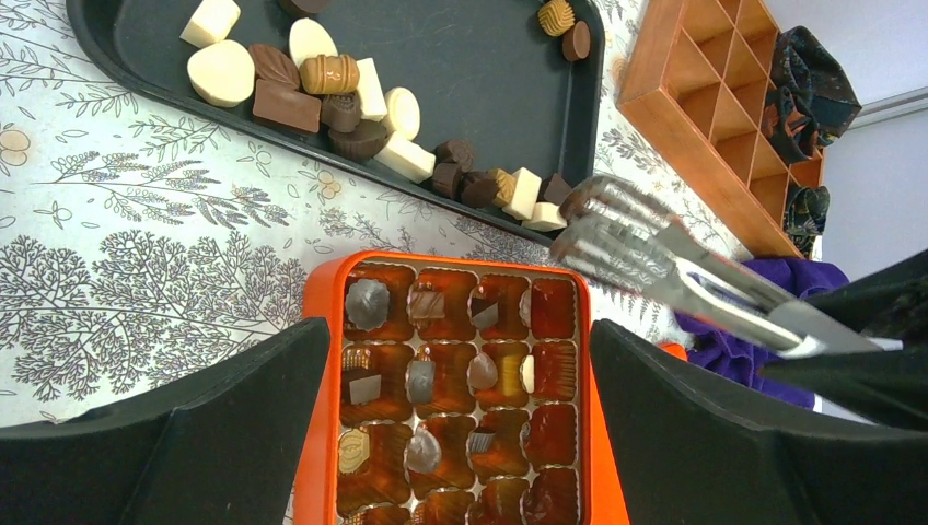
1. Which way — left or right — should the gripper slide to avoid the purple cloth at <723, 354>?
Left.
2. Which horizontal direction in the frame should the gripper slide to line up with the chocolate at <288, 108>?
Left.
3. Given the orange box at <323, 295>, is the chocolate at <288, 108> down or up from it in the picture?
Up.
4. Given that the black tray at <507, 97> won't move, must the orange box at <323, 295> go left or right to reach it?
Right.
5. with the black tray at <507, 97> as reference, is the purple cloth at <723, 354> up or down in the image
Down.
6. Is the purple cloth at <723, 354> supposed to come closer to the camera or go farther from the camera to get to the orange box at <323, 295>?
Closer.
